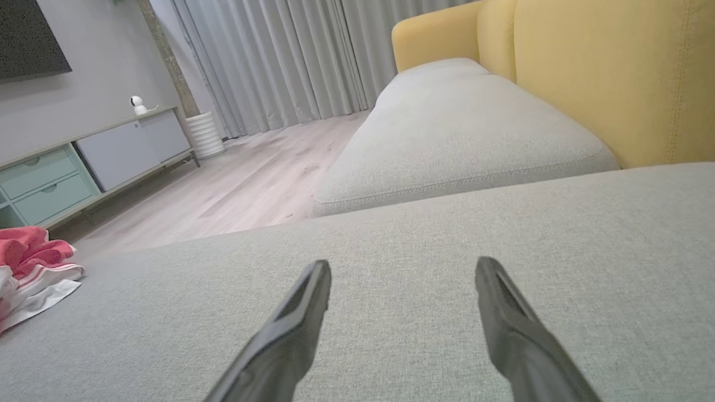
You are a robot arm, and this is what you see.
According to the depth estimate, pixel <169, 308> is 34.8 cm from the camera.
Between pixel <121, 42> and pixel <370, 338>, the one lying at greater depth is pixel <121, 42>.
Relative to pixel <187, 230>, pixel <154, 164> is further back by 94.8 cm.
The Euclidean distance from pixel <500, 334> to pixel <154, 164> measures 302.1 cm.
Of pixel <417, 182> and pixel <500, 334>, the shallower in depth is pixel <500, 334>.
